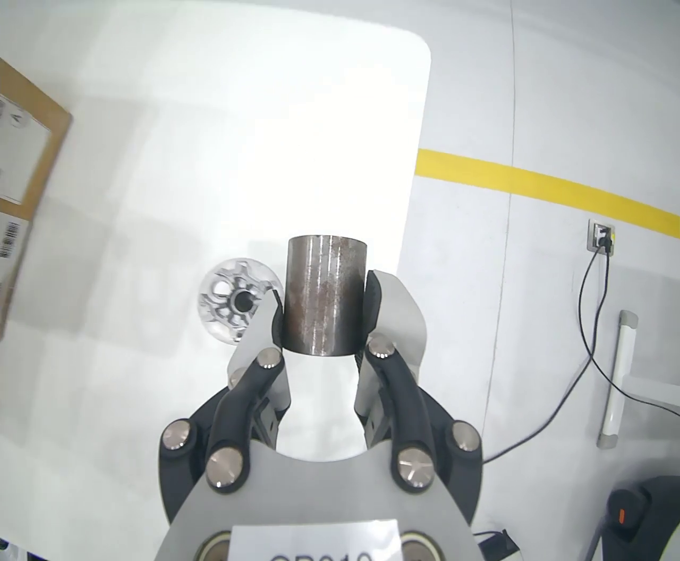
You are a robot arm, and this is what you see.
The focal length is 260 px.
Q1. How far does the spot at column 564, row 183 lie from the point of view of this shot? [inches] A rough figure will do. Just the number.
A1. 33

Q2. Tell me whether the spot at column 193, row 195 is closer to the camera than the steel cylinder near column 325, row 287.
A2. no

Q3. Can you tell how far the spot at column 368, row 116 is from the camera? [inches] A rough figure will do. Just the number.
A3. 9

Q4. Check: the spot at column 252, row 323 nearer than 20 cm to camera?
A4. yes

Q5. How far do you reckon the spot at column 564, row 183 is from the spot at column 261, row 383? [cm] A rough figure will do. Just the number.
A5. 120

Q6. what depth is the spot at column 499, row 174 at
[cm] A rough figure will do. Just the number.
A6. 83

